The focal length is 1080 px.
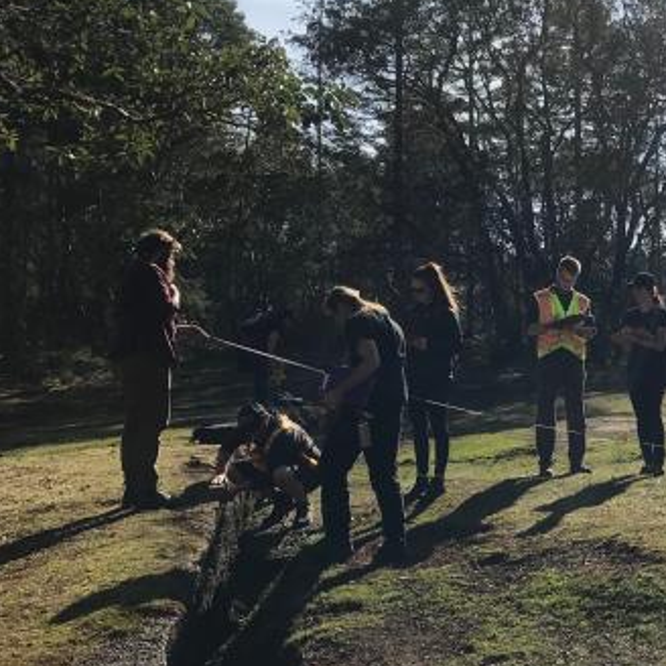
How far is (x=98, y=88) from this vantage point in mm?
8265

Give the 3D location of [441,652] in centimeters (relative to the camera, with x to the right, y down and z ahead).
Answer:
(61, 180, 606)

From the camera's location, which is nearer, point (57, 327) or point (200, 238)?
point (200, 238)

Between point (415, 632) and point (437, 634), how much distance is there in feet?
0.49

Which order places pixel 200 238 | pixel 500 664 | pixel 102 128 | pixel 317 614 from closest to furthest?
pixel 500 664 → pixel 317 614 → pixel 102 128 → pixel 200 238

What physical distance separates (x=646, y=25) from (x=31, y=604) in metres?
34.2

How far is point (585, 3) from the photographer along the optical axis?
119 ft

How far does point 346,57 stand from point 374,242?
255 inches

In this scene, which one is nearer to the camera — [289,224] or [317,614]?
[317,614]

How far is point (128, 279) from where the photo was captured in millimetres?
8567

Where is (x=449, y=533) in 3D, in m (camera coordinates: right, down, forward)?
(0.92, 1.58, 8.50)

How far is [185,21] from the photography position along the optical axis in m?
8.45

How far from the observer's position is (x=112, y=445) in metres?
14.9

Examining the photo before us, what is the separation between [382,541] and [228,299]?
35639 millimetres

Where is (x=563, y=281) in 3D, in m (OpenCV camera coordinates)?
(2.24, -0.50, 10.36)

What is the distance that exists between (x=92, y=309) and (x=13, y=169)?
903 cm

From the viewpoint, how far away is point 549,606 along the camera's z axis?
6.49 meters

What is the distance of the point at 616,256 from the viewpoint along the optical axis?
39.1 meters

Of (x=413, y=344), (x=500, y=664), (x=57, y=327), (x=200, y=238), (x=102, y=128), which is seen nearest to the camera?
(x=500, y=664)

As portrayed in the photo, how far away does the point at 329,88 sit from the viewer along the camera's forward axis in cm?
865

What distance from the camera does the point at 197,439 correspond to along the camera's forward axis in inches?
380

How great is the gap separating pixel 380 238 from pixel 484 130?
526 centimetres

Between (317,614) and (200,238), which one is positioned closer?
(317,614)
